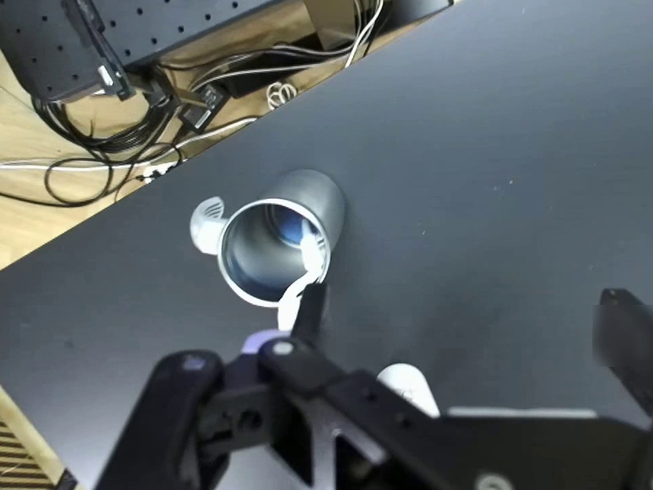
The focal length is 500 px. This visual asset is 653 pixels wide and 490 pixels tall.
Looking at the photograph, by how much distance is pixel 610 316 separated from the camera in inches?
5.68

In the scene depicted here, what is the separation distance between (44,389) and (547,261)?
66.8 centimetres

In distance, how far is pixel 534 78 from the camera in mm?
553

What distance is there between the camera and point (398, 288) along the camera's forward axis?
622 mm

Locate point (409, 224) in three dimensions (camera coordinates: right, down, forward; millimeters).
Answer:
(102, -25, 602)

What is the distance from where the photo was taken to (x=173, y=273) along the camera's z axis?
636mm

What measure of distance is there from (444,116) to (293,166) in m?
0.19

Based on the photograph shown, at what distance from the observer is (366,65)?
56.4 cm

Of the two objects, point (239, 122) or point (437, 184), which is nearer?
point (437, 184)

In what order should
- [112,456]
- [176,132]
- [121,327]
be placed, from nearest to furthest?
[112,456], [121,327], [176,132]

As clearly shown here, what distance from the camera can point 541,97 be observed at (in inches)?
21.92

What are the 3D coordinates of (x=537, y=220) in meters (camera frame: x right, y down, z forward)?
(0.257, -0.030, 0.590)

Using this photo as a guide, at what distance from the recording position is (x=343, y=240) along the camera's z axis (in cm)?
61.2

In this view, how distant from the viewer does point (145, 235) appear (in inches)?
24.70

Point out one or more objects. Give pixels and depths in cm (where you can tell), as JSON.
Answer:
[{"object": "white brush", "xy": [312, 254], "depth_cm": 39.6}, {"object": "flask", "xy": [324, 197]}]

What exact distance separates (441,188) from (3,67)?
127.5 cm

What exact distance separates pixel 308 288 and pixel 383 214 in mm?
461

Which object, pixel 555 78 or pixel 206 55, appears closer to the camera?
pixel 555 78
